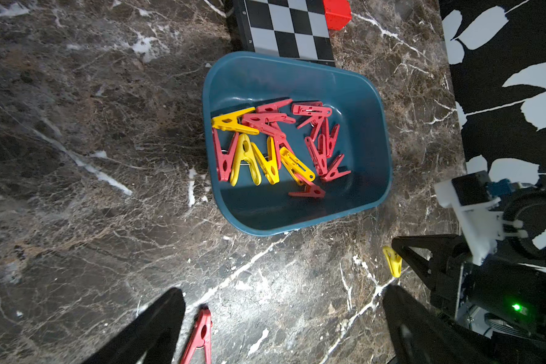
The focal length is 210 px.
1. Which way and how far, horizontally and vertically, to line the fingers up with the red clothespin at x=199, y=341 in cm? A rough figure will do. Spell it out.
left eight centimetres, then down fourteen centimetres
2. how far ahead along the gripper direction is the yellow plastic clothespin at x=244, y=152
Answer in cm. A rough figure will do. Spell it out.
sixteen centimetres
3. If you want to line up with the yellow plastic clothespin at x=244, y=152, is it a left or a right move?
left
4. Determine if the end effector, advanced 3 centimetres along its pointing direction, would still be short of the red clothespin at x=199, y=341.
yes
